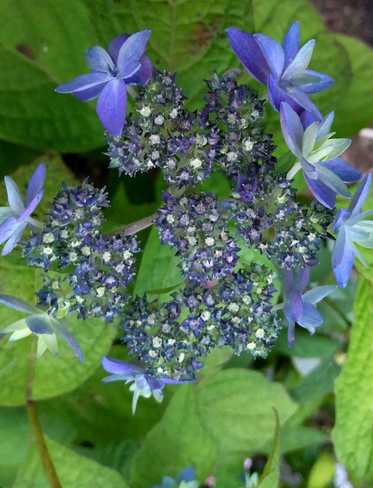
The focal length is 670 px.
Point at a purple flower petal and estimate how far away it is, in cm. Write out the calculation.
Position in the image: (112, 106)
Edge pixels: (111, 134), (114, 78)
Span in the image = sqrt((114 - 111)^2 + (134 - 78)^2) = 56 px
Real span ≈ 1.6 cm
Distance from the camera = focal length * real span / span in the image = 670 * 1.6 / 56 = 19.1 cm
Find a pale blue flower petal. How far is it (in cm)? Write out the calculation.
Position in the image: (83, 82)
Edge pixels: (54, 90), (109, 75)
Span in the image = sqrt((109 - 54)^2 + (90 - 75)^2) = 57 px
Real span ≈ 1.7 cm
Distance from the camera = focal length * real span / span in the image = 670 * 1.7 / 57 = 20.0 cm
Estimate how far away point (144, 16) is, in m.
0.239
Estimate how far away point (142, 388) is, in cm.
23.3
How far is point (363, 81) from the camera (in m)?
0.278
